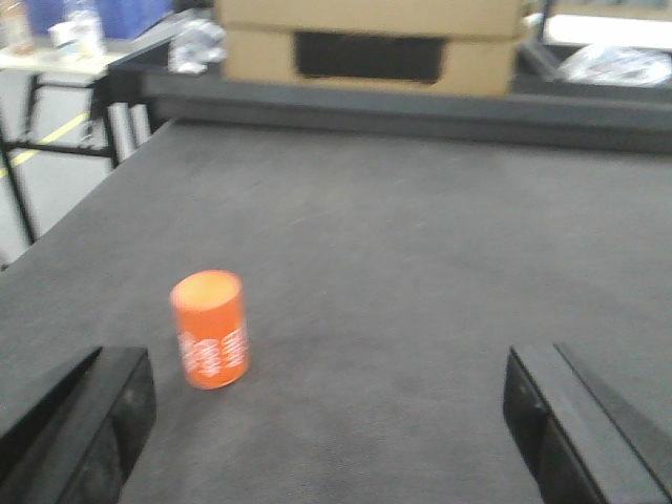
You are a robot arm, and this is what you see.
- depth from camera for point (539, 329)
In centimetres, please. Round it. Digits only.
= 47
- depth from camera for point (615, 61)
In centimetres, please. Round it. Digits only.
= 141
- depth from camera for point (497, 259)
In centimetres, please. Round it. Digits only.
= 56
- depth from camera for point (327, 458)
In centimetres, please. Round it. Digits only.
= 35
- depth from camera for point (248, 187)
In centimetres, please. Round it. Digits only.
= 69
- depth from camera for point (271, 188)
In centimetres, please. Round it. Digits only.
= 69
